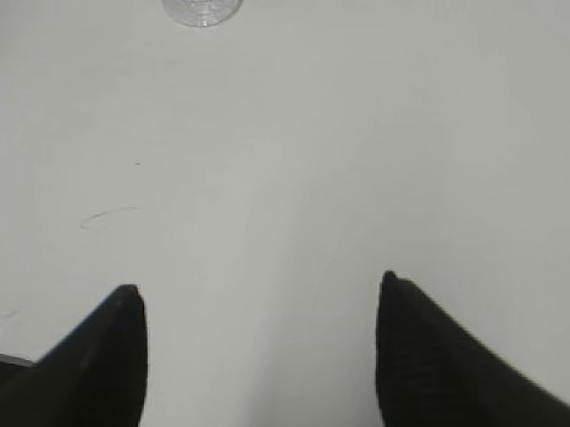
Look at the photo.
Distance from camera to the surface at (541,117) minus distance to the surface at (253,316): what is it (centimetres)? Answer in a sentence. The difference in camera distance, the surface at (541,117) minus the surface at (253,316), is 8.1cm.
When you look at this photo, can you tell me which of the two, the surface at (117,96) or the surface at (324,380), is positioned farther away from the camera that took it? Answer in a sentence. Of the pair the surface at (117,96) and the surface at (324,380), the one farther out is the surface at (117,96).
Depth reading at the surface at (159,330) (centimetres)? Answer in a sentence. The camera sees the surface at (159,330) at a depth of 31.4cm.
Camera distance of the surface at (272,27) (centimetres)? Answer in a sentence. The camera is separated from the surface at (272,27) by 44.7cm.
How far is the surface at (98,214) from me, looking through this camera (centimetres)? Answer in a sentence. The depth of the surface at (98,214) is 35.2cm.
